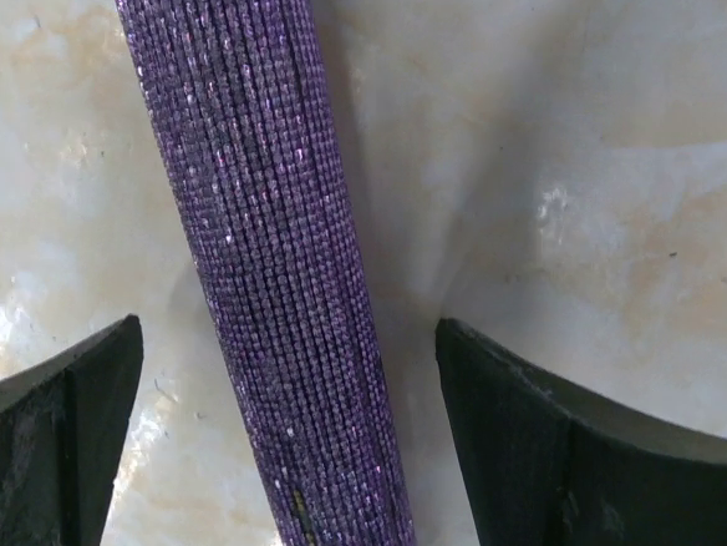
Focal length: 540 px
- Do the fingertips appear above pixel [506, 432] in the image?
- yes
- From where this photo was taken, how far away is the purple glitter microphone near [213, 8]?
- about 10.1 centimeters
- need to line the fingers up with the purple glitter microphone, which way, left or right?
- left
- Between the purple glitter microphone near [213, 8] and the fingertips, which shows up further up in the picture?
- the purple glitter microphone near [213, 8]
